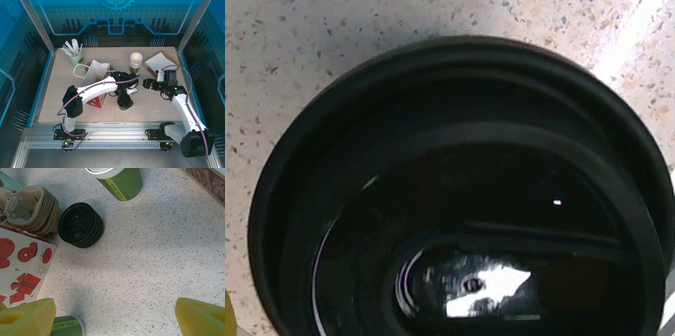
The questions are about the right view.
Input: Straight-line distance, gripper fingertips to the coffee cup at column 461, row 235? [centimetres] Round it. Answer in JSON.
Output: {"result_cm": 2}
